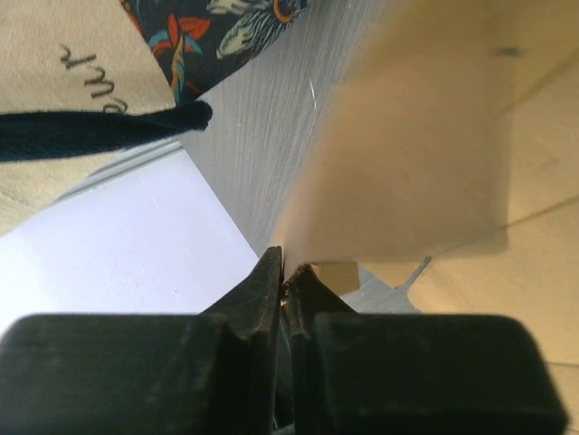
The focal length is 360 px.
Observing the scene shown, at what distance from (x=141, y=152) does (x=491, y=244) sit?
0.732 m

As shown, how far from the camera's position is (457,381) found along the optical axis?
31 millimetres

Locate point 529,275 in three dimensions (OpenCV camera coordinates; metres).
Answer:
(0.140, 0.034, 0.206)

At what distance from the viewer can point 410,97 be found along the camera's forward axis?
8.72 inches

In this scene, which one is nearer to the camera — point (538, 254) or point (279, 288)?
point (279, 288)

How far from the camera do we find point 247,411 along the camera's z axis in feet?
0.197

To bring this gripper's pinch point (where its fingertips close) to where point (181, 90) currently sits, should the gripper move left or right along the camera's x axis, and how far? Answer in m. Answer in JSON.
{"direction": "left", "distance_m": 0.049}

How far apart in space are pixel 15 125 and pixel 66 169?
0.151 ft

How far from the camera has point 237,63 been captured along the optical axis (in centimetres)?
18.5

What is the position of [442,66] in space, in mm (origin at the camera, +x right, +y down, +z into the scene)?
(84, -83, 194)

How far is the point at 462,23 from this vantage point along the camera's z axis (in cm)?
17.4

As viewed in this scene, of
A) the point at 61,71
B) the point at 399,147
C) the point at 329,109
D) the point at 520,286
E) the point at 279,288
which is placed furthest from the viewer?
the point at 329,109

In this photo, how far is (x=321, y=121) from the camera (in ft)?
1.004

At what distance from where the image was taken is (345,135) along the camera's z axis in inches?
11.30

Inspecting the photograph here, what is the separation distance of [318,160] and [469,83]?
166 millimetres

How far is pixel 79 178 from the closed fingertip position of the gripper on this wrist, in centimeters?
10.7

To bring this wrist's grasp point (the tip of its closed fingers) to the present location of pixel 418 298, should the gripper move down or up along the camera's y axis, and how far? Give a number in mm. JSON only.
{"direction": "down", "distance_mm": 52}

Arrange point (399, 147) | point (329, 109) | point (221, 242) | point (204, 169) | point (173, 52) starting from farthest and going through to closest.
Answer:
point (221, 242) → point (204, 169) → point (329, 109) → point (399, 147) → point (173, 52)

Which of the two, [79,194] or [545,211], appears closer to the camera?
[545,211]

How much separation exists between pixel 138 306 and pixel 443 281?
1.872 ft

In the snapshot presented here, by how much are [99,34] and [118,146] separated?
0.043 meters

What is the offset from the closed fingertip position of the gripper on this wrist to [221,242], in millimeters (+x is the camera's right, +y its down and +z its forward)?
(-142, 35, 590)

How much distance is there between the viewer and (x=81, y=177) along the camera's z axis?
0.551 ft

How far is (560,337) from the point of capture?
207 mm

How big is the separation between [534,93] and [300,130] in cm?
20.7

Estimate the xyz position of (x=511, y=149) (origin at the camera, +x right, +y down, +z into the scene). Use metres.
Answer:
(0.115, -0.035, 0.183)

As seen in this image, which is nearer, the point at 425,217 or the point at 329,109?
the point at 425,217
